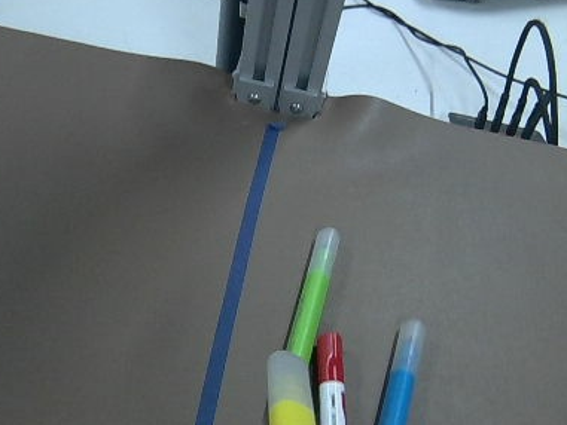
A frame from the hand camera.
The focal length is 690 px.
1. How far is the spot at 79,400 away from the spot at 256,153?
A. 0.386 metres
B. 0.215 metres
B
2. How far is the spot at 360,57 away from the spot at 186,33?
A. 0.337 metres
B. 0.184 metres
B
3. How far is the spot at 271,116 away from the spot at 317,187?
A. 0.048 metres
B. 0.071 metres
B
